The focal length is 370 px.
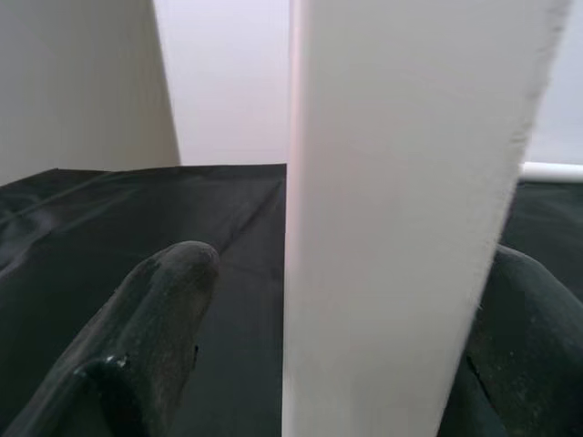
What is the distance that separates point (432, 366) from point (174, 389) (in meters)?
0.051

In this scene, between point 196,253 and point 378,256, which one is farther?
point 196,253

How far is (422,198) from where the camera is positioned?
60 mm

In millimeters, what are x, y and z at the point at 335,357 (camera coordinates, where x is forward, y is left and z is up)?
(77, -9, -30)

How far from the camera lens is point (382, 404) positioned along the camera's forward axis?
0.080 meters

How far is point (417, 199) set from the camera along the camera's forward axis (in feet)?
0.199

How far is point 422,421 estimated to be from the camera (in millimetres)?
80

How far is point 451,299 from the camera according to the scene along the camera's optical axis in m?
0.065

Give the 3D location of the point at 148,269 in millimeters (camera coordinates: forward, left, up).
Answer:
(75, 29, -11)

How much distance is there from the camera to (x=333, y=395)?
8.2 centimetres

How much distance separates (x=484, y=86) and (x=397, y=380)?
0.058 meters

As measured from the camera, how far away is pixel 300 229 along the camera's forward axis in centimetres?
6.7

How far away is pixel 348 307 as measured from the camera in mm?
71

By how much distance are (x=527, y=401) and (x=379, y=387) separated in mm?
27

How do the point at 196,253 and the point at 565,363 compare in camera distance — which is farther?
the point at 196,253

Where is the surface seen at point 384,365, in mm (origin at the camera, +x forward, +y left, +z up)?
(75, -19, -31)

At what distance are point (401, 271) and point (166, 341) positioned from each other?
44mm

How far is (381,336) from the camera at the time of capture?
0.235ft

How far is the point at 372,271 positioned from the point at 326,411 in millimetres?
41

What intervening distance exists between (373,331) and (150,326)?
4.1cm

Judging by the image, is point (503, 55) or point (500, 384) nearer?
point (503, 55)
